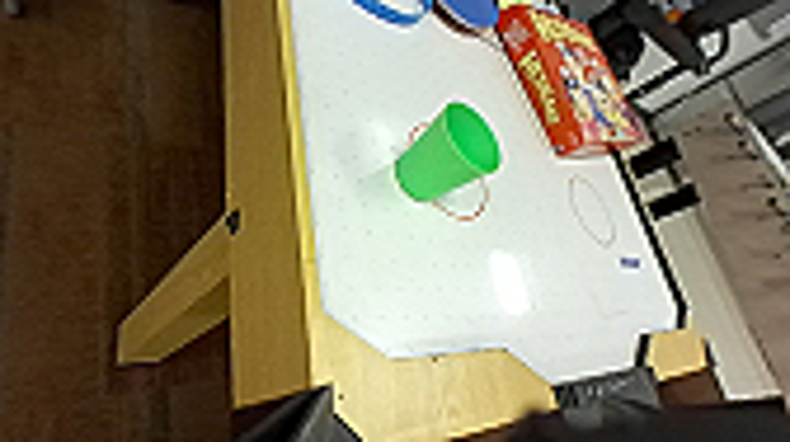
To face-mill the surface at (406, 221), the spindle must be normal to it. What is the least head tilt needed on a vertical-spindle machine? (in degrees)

about 0 deg

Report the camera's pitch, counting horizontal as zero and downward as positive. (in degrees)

about 43 deg

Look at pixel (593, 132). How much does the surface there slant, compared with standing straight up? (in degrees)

about 83 deg

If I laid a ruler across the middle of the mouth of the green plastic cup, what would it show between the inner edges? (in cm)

about 8 centimeters

